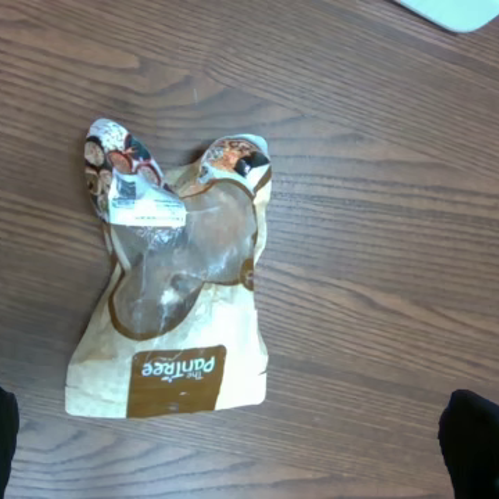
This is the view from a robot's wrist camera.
Is the brown bag near (175, 297) rightward of where the gripper currently is? True or false?
False

